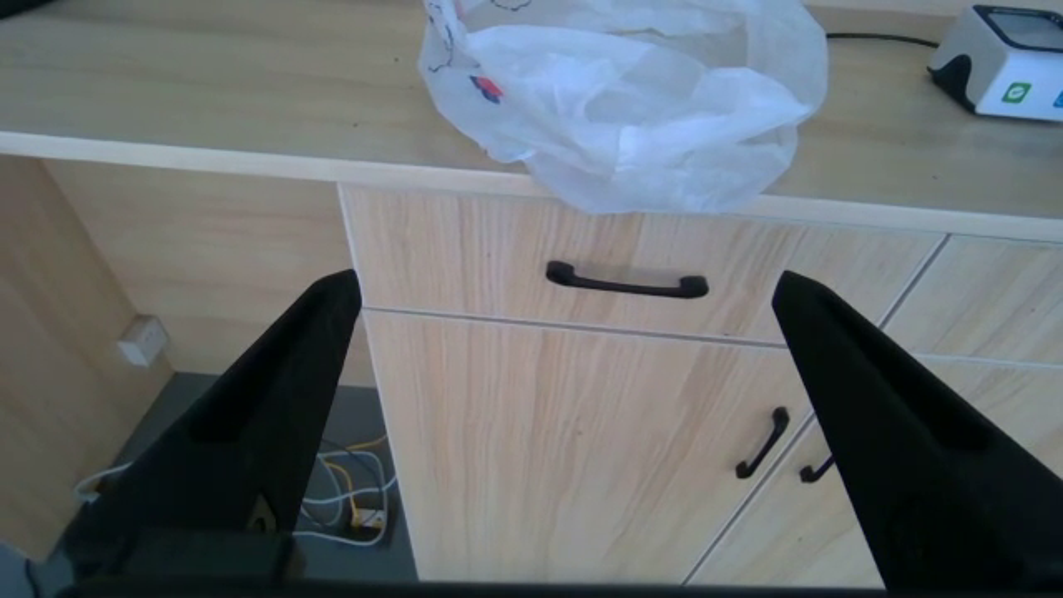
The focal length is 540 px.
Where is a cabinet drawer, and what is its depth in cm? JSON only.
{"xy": [455, 251], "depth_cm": 42.7}
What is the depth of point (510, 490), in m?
0.692
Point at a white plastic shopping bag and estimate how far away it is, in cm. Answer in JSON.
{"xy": [648, 97], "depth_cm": 30.2}
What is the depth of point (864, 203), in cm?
37.6
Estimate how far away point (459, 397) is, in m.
0.564
